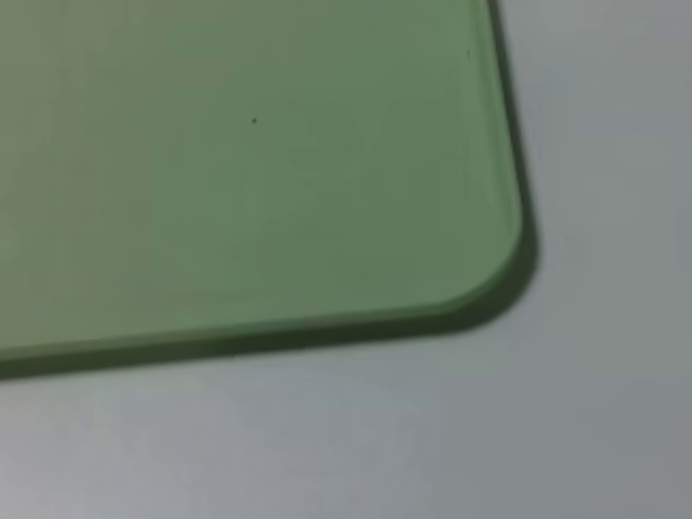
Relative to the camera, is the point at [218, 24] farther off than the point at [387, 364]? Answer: Yes
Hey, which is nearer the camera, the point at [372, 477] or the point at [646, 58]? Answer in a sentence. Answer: Of the point at [646, 58] and the point at [372, 477], the one nearer the lens is the point at [372, 477].
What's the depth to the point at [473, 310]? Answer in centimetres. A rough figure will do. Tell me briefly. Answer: The point at [473, 310] is at a depth of 40 cm.
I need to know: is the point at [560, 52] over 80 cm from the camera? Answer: No
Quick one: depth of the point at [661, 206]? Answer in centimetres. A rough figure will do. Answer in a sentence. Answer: The point at [661, 206] lies at roughly 42 cm from the camera.
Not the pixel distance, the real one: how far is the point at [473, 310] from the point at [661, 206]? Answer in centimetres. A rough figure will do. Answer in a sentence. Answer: The Euclidean distance from the point at [473, 310] to the point at [661, 206] measures 7 cm.
